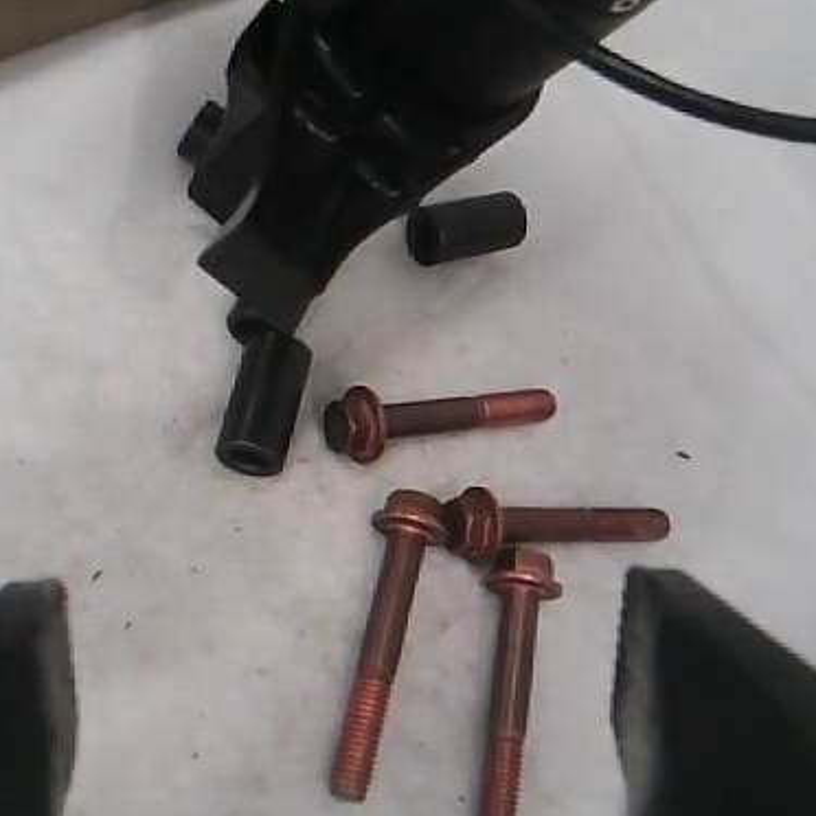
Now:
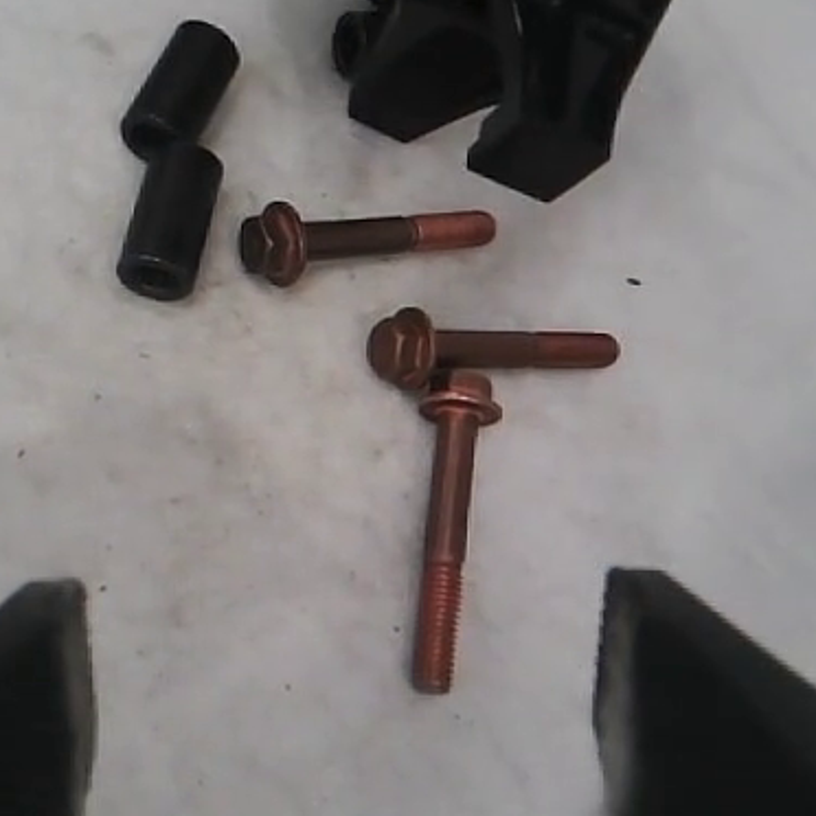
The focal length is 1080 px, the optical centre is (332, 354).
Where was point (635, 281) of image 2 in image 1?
[683, 455]
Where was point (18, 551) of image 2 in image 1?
[121, 719]
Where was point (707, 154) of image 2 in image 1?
[752, 331]
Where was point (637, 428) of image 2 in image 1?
hidden
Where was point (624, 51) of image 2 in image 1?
moved
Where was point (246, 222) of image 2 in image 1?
[331, 405]
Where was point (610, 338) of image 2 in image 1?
[662, 514]
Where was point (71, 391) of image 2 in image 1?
[171, 564]
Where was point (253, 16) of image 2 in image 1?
hidden
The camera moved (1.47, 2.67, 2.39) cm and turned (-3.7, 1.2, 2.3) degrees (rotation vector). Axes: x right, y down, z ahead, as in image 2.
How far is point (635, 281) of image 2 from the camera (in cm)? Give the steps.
In image 1: (683, 455)
Lens distortion: small
Corrected for the turn = (683, 455) rotated by (3.7, -1.2, -2.3) degrees = (659, 371)
Shift in y = 371 - 281 = 90 px
Pixels from centre = 371 - 354 = 17 px
Depth = (focal length × move down - pixels from centre × move ahead) / shift = (1080 × 2.67 - 17 × 2.39) / 90 = (2883.6 - 40.63) / 90 = 2842.97 / 90 = 31.6 cm
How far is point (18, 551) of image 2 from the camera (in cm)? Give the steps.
In image 1: (121, 719)
Lens distortion: small
Corrected for the turn = (121, 719) rotated by (3.7, -1.2, -2.3) degrees = (115, 653)
Shift in y = 653 - 551 = 102 px
Pixels from centre = 653 - 354 = 299 px
Depth = (focal length × move down - pixels from centre × move ahead) / shift = (1080 × 2.67 - 299 × 2.39) / 102 = (2883.6 - 714.61) / 102 = 2168.99 / 102 = 21.3 cm
